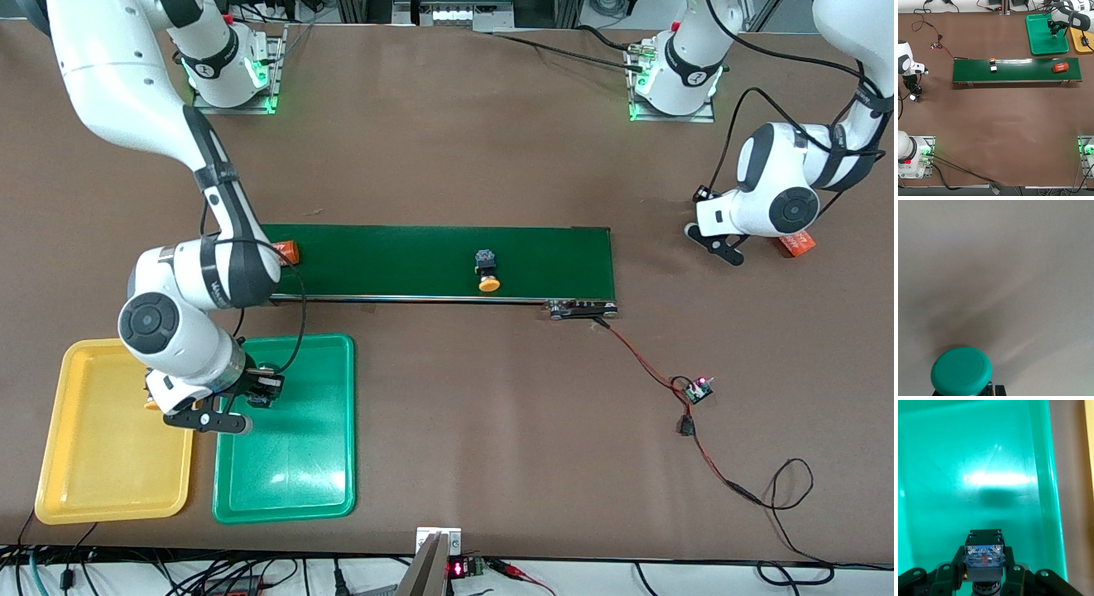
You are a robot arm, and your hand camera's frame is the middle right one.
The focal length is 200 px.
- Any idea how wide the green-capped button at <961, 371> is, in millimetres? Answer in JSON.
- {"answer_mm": 36}
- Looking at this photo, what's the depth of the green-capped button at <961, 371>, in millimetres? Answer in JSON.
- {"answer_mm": 125}
